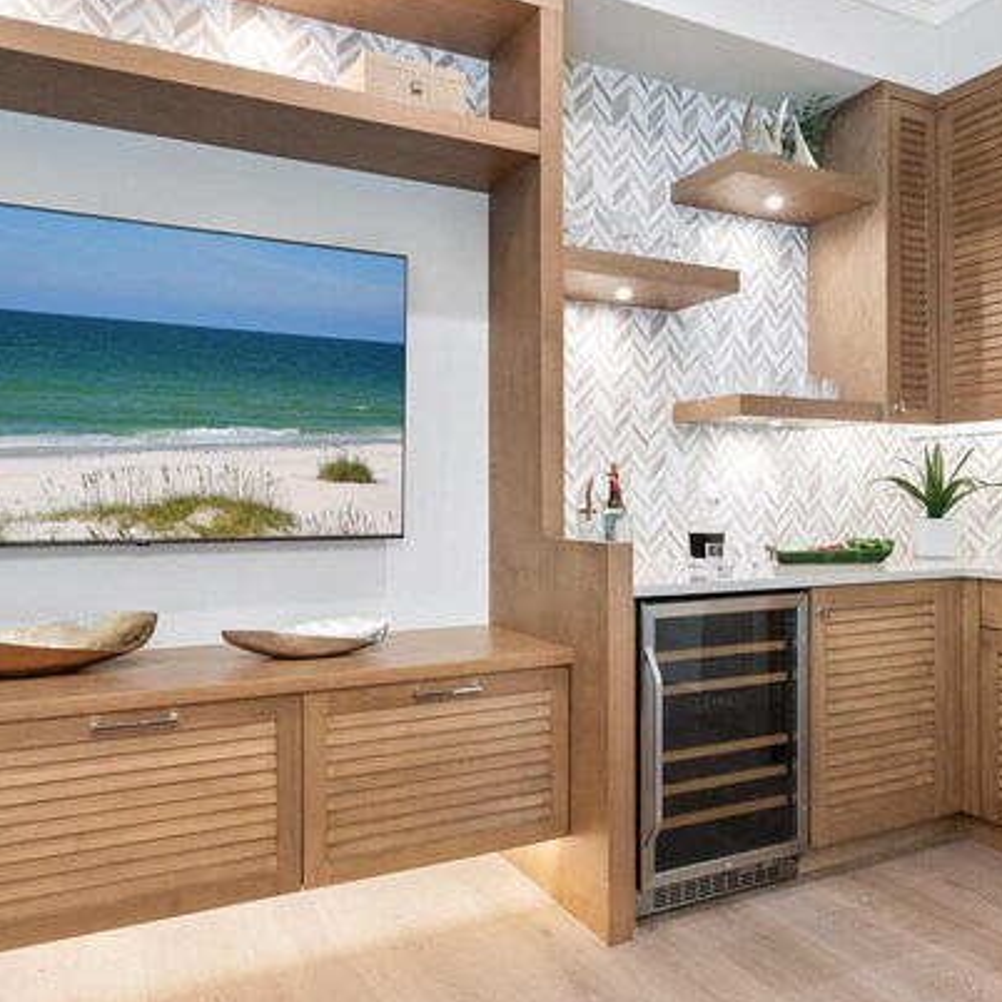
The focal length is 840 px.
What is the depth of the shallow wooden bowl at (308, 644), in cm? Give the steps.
Edges: (221, 635), (374, 644)
True size ≈ 38.1 cm
Size in the image = √((374 − 221)² + (644 − 635)²) = 153 px
Depth = focal length × true size ÷ size in the image = 840 × 38.1 ÷ 153 = 209.2 cm
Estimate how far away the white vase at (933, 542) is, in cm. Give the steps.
Edges: (913, 540), (960, 540)
True size ≈ 17.8 cm
Size in the image = 960 − 913 = 47 px
Depth = focal length × true size ÷ size in the image = 840 × 17.8 ÷ 47 = 318.1 cm
